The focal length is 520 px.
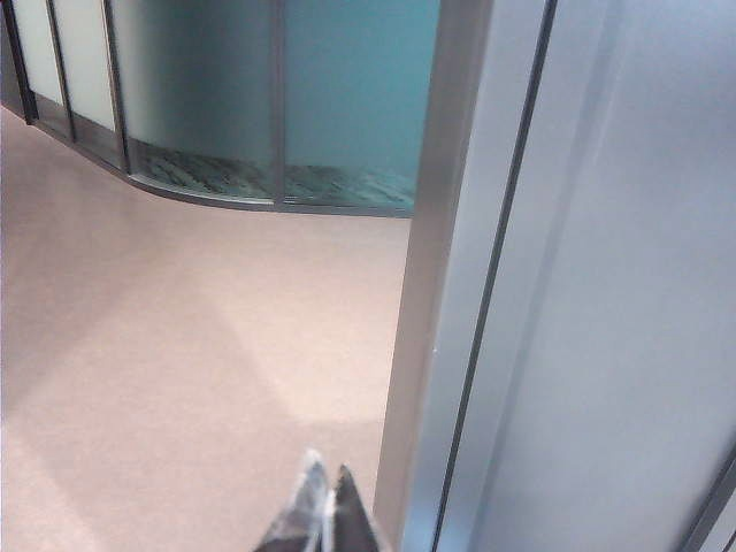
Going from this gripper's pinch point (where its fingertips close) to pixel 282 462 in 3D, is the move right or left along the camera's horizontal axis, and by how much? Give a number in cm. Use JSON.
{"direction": "left", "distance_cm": 19.5}

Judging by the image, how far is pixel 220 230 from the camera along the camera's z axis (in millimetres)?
2130

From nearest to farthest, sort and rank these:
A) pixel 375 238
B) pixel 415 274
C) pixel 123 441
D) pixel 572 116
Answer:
pixel 572 116 < pixel 415 274 < pixel 123 441 < pixel 375 238

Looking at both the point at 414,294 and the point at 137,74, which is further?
the point at 137,74

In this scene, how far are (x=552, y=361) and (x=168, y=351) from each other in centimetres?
128.6

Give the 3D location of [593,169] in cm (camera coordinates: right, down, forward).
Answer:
(11.0, -5.5, 26.6)

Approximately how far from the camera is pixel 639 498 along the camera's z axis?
1.305 feet

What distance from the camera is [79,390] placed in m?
1.240

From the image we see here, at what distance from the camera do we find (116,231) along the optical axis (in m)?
2.009

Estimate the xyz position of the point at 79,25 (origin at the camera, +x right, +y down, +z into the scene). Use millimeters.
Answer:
(-1354, -1144, 2378)

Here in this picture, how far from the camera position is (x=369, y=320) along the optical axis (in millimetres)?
1661

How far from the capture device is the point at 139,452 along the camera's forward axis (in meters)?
1.099

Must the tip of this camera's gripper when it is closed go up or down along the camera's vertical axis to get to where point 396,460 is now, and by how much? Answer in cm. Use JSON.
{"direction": "down", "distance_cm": 10.0}

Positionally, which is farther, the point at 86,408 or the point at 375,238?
the point at 375,238

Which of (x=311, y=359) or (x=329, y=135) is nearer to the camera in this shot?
(x=311, y=359)

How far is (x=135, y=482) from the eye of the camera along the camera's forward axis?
3.392 ft

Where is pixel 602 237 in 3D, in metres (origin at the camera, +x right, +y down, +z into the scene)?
(0.122, -0.022, 0.286)

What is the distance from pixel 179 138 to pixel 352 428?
68.02 inches

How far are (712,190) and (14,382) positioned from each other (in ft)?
4.718

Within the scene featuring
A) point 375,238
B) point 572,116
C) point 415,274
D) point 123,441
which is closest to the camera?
point 572,116

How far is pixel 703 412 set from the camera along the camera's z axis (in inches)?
14.36

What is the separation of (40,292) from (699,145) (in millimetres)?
1772

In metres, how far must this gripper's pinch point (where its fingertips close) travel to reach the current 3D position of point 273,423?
1.189

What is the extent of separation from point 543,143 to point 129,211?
2260mm

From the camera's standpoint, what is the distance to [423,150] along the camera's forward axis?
32.0 centimetres

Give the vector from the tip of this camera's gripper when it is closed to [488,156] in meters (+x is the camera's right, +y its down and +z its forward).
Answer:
(0.063, -0.096, 0.158)

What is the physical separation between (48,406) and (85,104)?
1.948 metres
